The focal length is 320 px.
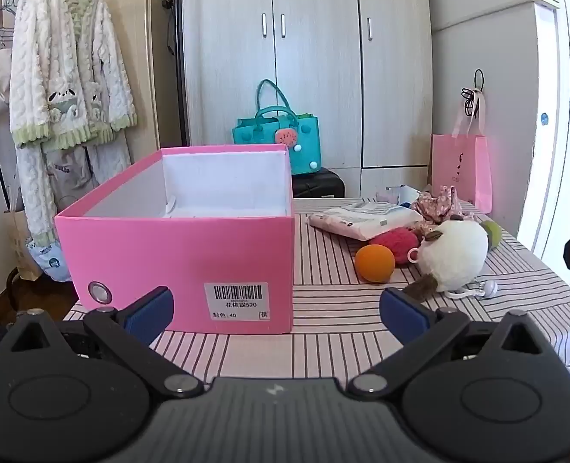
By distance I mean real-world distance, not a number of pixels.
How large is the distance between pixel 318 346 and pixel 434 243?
158mm

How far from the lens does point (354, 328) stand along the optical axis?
27.4 cm

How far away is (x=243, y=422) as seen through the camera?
0.171 ft

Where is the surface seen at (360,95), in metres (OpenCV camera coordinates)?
(0.312, -0.548, 1.205)

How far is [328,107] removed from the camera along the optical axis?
1211 mm

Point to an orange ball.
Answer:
(375, 263)

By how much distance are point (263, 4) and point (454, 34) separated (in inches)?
30.80

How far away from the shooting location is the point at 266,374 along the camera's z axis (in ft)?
0.747

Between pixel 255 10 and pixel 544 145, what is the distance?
3.625 ft

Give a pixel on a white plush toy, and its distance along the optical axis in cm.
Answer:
(453, 255), 28.8 cm

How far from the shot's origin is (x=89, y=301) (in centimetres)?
25.6

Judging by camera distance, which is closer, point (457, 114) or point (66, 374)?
point (66, 374)

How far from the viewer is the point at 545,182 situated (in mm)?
724

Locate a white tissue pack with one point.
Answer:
(362, 219)

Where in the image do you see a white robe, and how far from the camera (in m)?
(65,70), 0.764 m

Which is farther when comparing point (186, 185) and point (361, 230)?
point (186, 185)

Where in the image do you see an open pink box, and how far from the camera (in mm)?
[186, 260], 235 mm

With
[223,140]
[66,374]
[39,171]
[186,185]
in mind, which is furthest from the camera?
[223,140]

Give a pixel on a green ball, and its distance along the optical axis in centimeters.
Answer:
(493,232), 37.2 centimeters

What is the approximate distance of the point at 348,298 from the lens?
31.7 cm

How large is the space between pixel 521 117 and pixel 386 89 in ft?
2.008

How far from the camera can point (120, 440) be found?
42 mm

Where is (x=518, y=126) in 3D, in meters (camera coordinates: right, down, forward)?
(0.708, -0.304, 0.740)
